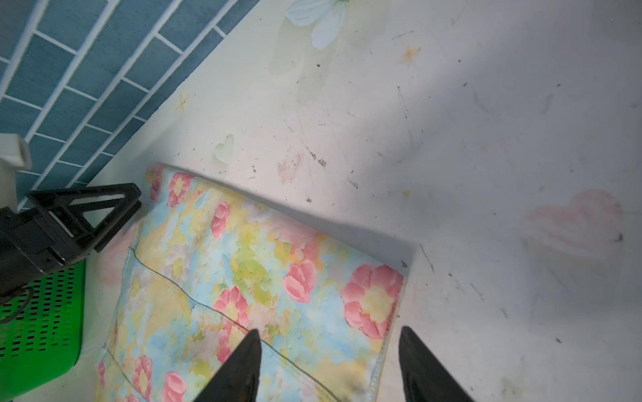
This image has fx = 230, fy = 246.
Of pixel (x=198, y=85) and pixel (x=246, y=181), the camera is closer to pixel (x=246, y=181).
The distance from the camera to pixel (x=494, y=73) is 145 mm.
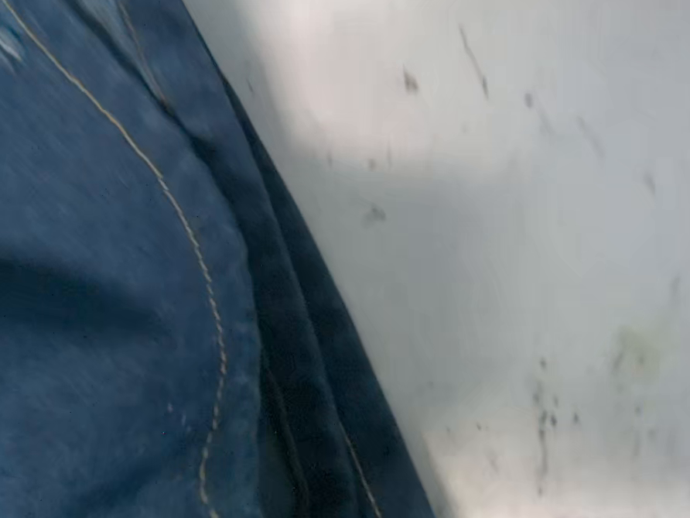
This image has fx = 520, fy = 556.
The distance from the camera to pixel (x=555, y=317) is 133 mm.
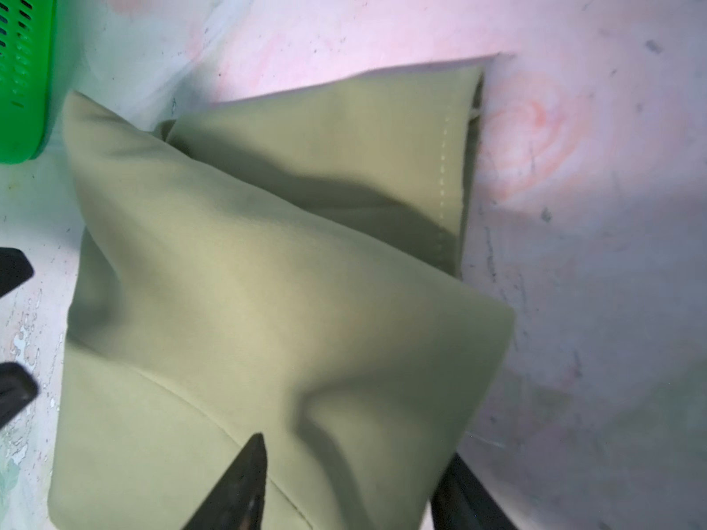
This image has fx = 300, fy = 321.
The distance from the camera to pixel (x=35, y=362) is 229 mm.
